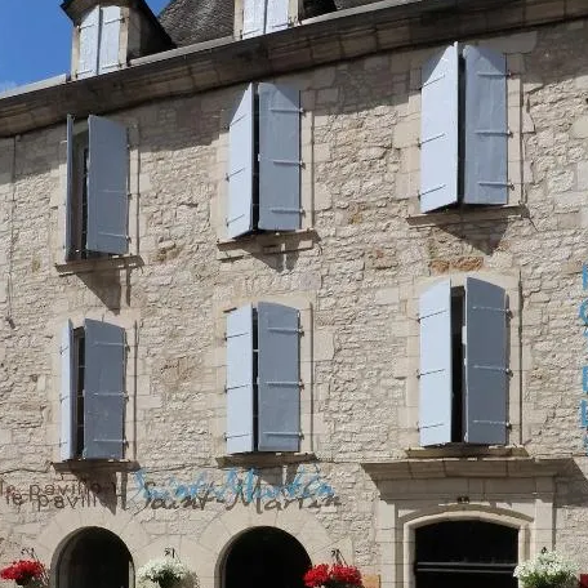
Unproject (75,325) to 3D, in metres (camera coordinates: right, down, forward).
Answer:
(-2.60, 0.38, 14.21)

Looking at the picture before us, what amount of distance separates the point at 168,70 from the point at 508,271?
4.78 meters

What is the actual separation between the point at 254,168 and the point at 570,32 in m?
3.67

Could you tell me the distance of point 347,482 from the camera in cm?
1250

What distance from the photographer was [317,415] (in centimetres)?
1273

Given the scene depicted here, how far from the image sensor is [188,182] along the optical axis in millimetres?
13960

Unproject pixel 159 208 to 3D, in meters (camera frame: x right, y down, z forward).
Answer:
(-1.58, -1.01, 14.08)

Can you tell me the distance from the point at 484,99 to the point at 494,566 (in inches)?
187

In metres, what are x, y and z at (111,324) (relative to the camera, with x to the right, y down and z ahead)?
(-2.14, 0.36, 14.04)

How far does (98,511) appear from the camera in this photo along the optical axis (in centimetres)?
1387

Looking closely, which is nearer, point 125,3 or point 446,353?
point 446,353

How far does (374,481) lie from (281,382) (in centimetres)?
148

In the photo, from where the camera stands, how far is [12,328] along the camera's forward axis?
590 inches

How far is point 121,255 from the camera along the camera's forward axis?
14.2 m

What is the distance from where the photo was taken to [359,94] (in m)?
13.2

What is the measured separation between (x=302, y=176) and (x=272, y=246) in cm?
85

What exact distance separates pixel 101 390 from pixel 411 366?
379cm

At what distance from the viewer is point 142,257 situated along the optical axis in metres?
14.1

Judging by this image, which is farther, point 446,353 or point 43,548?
point 43,548

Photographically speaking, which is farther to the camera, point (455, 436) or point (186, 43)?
point (186, 43)

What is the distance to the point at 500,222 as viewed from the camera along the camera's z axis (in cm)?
1219
